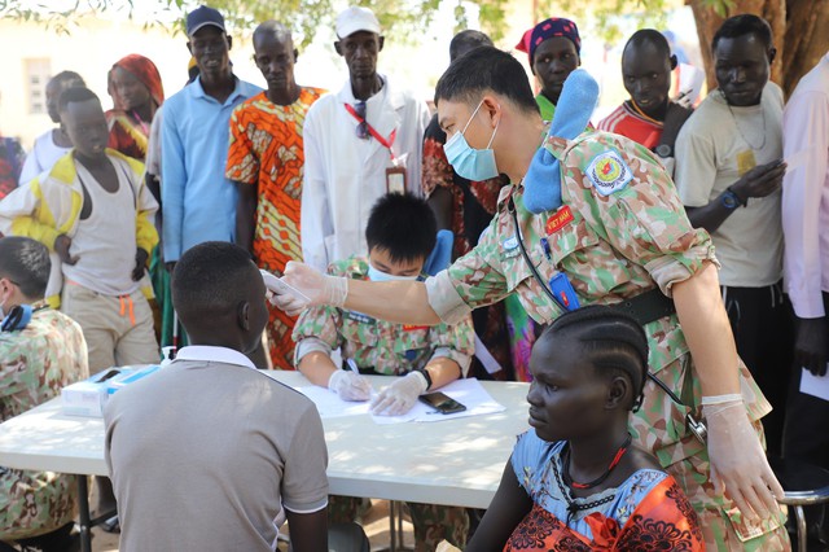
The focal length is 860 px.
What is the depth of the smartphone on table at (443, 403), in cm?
285.0
